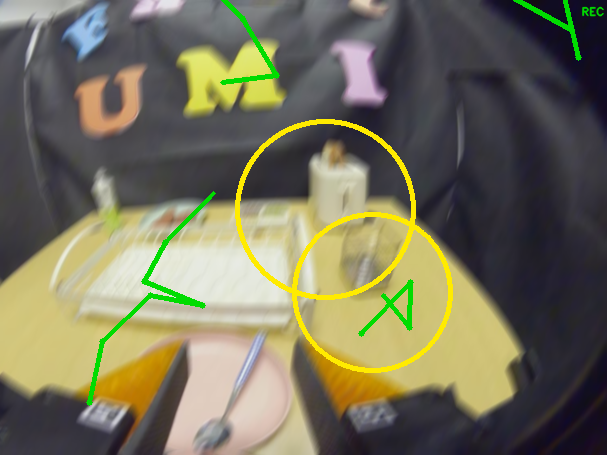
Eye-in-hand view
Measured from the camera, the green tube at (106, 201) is 58.9 cm away.
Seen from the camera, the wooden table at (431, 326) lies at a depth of 33.3 cm.
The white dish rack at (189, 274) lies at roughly 43.7 cm from the camera.
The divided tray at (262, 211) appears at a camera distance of 73.3 cm.
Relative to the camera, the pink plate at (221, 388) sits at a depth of 23.2 cm.
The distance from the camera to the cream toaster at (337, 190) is 59.4 cm.
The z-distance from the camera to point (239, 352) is 28.9 cm.
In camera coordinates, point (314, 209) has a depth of 70.1 cm.
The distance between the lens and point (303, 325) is 31.5 cm.
